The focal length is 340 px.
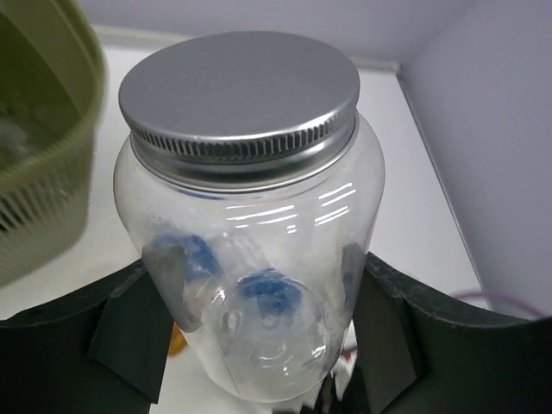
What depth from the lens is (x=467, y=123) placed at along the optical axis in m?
0.778

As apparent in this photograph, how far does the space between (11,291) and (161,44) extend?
0.460 metres

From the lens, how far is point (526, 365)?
4.6 centimetres

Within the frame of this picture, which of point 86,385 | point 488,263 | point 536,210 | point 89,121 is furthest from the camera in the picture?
point 488,263

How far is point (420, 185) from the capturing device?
773 mm

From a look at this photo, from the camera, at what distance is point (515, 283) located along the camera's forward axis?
28.66 inches

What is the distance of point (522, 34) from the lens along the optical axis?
0.663m

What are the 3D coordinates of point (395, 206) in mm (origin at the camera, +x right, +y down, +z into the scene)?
(248, -11, 713)

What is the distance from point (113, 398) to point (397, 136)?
812 millimetres

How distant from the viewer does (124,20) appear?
0.562m

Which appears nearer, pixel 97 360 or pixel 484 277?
pixel 97 360

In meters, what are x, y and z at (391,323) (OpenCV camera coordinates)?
(0.030, 0.030, 0.090)

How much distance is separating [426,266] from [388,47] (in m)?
0.534

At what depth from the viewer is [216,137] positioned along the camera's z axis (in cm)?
7.0

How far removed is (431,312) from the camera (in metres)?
0.072

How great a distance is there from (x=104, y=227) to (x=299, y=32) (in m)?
0.540

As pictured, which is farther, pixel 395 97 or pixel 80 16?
pixel 395 97
